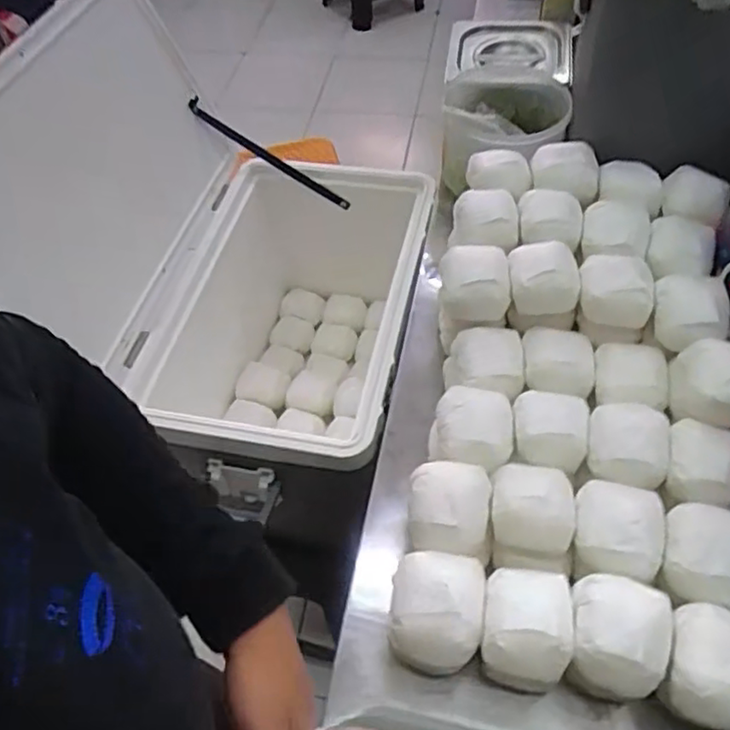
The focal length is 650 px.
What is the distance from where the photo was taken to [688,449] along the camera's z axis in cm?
58.2

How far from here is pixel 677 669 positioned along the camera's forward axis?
0.493m

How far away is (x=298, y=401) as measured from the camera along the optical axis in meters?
1.032

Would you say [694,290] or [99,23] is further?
[99,23]

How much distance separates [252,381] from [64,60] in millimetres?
552

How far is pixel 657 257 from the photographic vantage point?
0.687 m

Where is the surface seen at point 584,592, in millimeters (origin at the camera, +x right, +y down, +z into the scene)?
(176, 182, 527)

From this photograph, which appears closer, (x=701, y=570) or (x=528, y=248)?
(x=701, y=570)

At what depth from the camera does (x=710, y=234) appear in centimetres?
69.9

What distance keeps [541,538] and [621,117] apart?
0.533 m

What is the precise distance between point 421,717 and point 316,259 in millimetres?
809

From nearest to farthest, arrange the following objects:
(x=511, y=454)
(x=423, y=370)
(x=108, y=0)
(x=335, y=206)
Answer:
1. (x=511, y=454)
2. (x=423, y=370)
3. (x=108, y=0)
4. (x=335, y=206)

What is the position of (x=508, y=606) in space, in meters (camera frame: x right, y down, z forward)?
(0.111, 0.186, 0.508)

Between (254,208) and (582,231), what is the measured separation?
0.611m

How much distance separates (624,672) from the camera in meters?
0.485

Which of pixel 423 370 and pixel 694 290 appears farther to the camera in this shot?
pixel 423 370

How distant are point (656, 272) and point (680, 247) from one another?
62mm

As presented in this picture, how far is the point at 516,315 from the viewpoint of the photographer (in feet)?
2.244

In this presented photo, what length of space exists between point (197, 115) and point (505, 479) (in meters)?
0.731

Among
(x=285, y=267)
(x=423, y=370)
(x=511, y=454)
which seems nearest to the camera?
(x=511, y=454)

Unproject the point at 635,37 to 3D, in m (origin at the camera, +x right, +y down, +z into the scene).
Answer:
(0.283, -0.343, 0.671)

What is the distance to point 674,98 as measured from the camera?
74.7 cm

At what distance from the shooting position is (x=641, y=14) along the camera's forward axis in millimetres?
641
